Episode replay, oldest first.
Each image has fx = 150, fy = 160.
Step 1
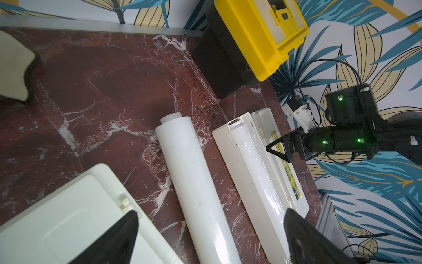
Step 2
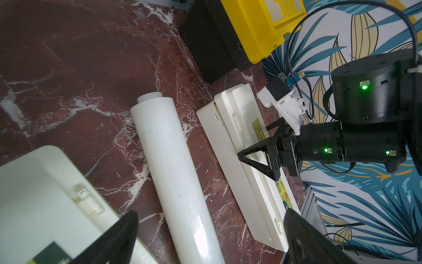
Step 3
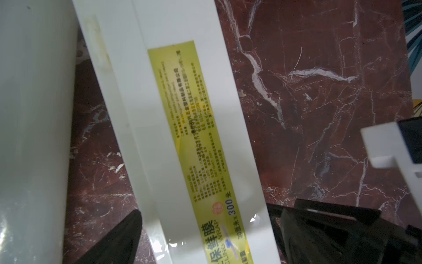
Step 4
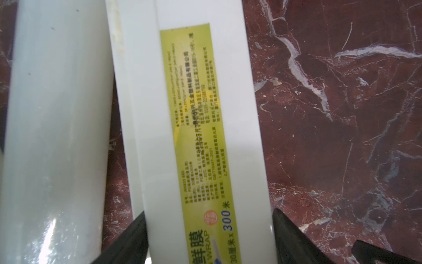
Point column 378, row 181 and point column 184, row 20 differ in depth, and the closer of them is point column 184, row 20.
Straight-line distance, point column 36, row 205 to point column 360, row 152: 12.8 inches.
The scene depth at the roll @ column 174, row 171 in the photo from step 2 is 8.5 inches.
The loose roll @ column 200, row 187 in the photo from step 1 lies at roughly 9.7 inches from the camera.
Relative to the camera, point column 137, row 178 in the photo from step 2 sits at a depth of 9.4 inches.
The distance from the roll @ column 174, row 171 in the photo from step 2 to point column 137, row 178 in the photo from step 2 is 2.8 inches.
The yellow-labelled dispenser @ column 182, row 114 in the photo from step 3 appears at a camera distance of 3.7 inches.
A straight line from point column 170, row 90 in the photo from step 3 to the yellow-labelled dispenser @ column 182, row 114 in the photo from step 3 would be 0.6 inches long.
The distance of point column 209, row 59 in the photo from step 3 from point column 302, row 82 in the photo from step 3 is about 7.3 inches.
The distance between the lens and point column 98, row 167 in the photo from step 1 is 6.4 inches.
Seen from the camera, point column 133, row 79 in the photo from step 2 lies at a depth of 10.3 inches.
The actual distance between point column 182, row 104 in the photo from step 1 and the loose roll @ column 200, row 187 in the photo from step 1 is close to 7.1 inches.
